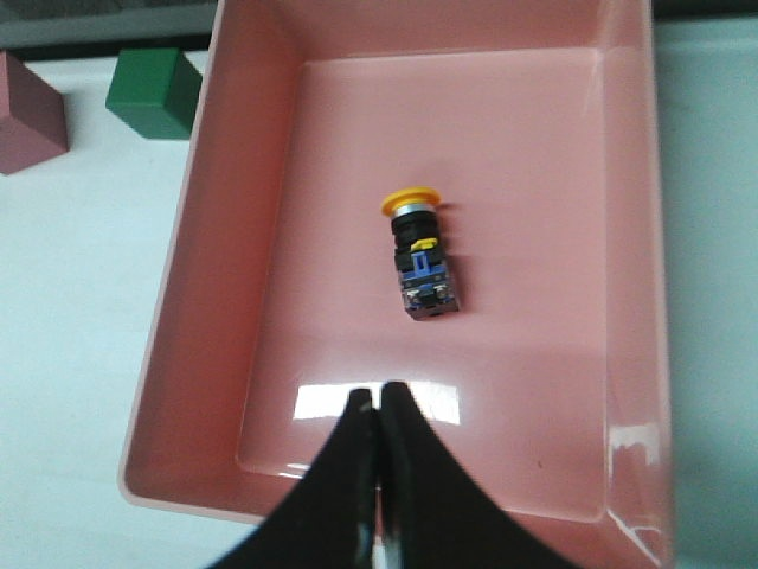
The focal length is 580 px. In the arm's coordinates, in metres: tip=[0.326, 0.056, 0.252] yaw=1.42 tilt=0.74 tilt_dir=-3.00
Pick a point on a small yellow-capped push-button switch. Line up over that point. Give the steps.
Small yellow-capped push-button switch: pixel (419, 259)
Where the gripper would land: (486, 457)
Gap right in the picture ≈ -0.024 m
Gap up in the picture ≈ 0.104 m
Picture right, in the arm's axes = (cos(yaw), sin(yaw)) = (cos(1.42), sin(1.42)) = (0.150, 0.989)
Picture up, in the arm's axes = (-sin(yaw), cos(yaw)) = (-0.989, 0.150)
Move = gap right * picture right + gap up * picture up = -0.024 * (0.150, 0.989) + 0.104 * (-0.989, 0.150) = (-0.106, -0.008) m
New position = tip + move = (0.326, 0.056) + (-0.106, -0.008) = (0.220, 0.048) m
Distance to move = sqrt((-0.106)^2 + (-0.008)^2) = 0.106 m
Lined up to begin with (within 0.02 m)? 0.106 >= 0.02, so no
